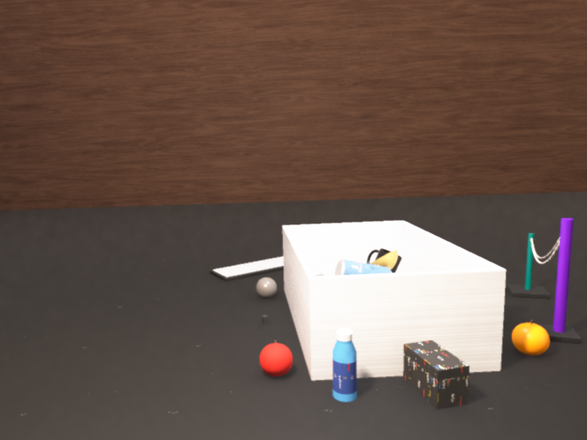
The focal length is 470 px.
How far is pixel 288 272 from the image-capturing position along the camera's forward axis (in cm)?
138.3

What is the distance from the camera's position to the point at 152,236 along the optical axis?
2519 mm

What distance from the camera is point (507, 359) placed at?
1.07m

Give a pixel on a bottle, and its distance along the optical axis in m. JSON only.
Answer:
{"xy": [345, 367], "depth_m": 0.887}

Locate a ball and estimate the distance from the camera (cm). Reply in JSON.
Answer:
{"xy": [266, 287], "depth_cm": 145.2}

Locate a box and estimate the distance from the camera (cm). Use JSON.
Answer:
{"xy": [436, 374], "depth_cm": 86.9}

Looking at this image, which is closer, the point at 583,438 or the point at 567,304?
the point at 583,438

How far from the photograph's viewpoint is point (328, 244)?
1546mm

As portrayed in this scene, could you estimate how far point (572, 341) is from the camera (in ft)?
3.78

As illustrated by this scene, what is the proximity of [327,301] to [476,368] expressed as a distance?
1.154 ft

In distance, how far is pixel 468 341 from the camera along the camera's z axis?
1.00 m

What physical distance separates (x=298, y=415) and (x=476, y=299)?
43.6 cm

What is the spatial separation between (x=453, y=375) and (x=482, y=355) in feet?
0.56

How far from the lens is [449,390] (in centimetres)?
87.7

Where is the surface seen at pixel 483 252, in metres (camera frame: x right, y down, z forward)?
(0.794, 0.136, 2.037)

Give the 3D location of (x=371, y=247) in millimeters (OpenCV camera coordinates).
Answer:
(256, 92, 1565)

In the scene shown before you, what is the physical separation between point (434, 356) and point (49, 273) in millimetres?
1539

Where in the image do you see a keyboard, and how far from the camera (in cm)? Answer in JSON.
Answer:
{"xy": [248, 269], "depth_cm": 175.6}

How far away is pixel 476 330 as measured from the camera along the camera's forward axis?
1001 millimetres

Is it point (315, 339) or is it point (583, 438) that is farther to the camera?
point (315, 339)

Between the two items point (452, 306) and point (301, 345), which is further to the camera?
point (301, 345)
